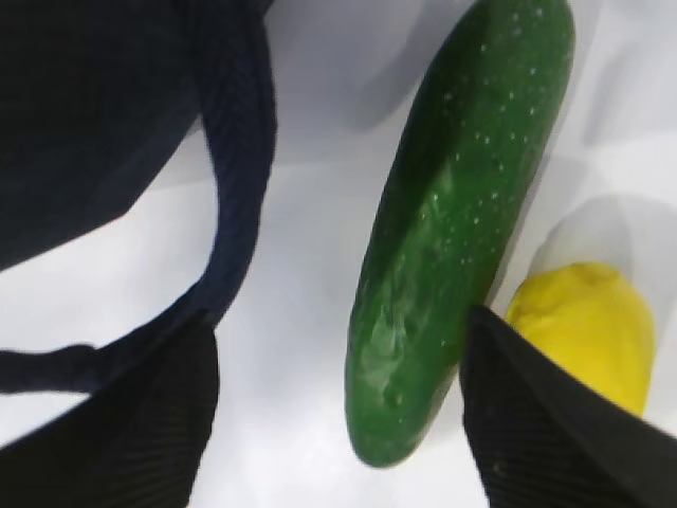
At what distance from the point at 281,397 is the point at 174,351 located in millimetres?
163

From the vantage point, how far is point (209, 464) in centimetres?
27.0

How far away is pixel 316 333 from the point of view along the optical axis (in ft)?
0.77

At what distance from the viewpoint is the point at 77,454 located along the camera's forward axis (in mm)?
66

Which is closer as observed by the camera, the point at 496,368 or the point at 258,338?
the point at 496,368

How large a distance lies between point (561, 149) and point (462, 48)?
0.177ft

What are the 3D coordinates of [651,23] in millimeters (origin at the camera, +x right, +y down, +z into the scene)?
(102, -70, 173)

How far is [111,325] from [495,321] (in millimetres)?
230

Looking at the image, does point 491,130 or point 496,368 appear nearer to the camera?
point 496,368

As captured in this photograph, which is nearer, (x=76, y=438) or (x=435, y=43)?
(x=76, y=438)

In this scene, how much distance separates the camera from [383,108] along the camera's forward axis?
207 mm

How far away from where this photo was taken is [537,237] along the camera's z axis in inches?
7.71

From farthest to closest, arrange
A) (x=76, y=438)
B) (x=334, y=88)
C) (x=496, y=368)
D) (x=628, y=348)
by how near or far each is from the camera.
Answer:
(x=334, y=88), (x=628, y=348), (x=496, y=368), (x=76, y=438)

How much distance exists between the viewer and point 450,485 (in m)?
0.23

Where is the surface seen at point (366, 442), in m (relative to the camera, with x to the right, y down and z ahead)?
(0.010, 0.078, 0.197)

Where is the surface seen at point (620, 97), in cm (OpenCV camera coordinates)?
(9.6, -4.7, 17.9)

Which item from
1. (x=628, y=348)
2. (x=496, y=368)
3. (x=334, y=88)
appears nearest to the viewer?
(x=496, y=368)

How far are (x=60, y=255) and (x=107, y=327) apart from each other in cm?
4.6

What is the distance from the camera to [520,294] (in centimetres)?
18.5

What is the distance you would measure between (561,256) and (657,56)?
0.07 m

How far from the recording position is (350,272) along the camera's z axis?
22.4 cm

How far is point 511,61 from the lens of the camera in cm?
16.1
